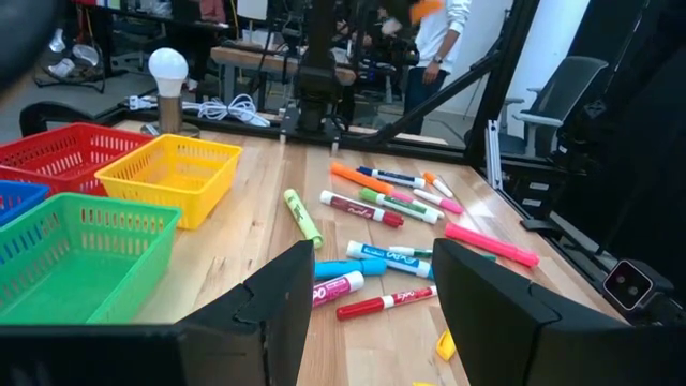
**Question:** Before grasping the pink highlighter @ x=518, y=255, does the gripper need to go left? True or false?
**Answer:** False

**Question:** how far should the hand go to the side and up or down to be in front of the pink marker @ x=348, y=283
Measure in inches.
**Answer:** 0.3 inches to the left / 5.5 inches down

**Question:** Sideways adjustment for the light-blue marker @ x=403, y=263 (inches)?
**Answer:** 2.1 inches to the right

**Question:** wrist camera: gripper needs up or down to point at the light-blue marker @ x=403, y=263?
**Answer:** Down

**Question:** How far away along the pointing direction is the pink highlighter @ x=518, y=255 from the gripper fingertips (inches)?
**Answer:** 11.6 inches

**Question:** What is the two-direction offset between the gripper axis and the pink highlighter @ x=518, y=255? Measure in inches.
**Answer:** 8.3 inches to the right / 6.6 inches down

